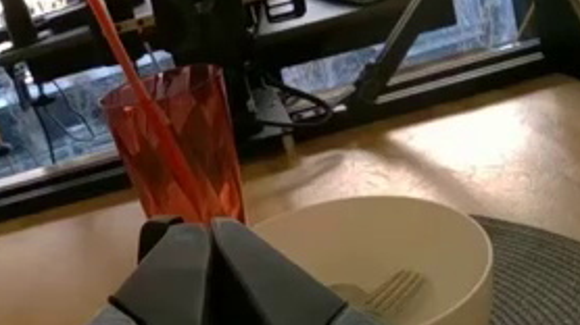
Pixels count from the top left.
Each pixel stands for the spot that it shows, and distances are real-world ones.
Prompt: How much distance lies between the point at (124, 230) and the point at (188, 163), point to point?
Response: 0.208 meters

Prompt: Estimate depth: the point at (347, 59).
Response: 1.040 meters

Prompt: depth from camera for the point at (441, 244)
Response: 0.422 meters

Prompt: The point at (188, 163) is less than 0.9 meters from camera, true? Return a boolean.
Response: true

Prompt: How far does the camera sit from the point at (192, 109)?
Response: 0.493 meters

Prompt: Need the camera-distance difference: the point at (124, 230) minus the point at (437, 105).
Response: -0.123 meters

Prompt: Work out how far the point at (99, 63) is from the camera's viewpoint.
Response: 1.128 meters

